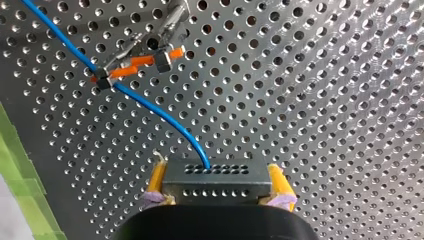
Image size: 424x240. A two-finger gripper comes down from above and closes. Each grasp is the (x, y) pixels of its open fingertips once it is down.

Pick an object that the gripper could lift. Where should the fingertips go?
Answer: [[138, 17], [163, 77]]

